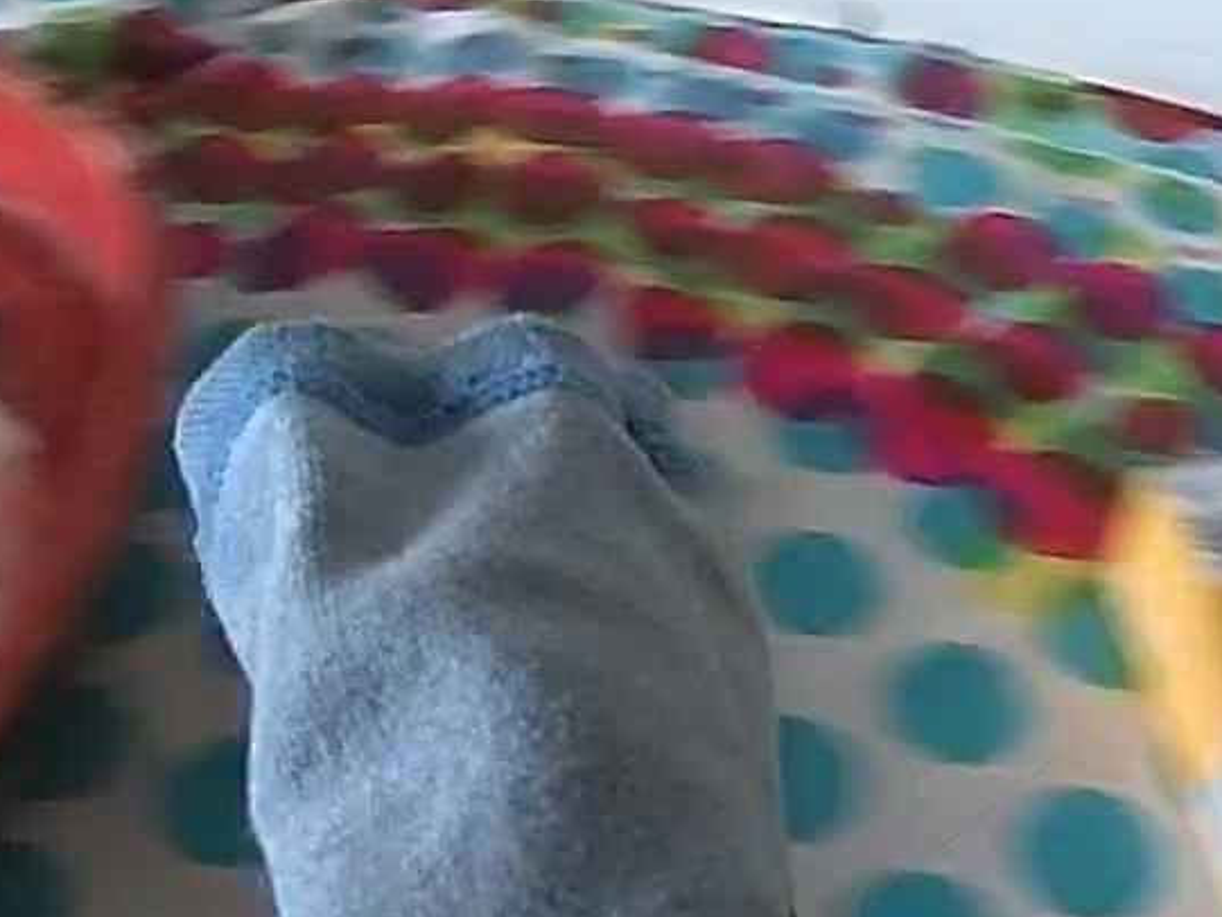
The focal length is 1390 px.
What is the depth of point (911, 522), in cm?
25.3
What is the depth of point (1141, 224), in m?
0.315
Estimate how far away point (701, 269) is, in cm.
30.3
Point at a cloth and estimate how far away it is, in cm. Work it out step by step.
Pixel: (479, 597)
Edge pixels: (259, 843), (773, 738)
Size in the image = √((773 - 259)² + (843 - 738)²) = 525 px
Physical size ≈ 3.8 cm
Distance = focal length · physical size / size in the image = 1390 · 3.8 / 525 = 10.1 cm
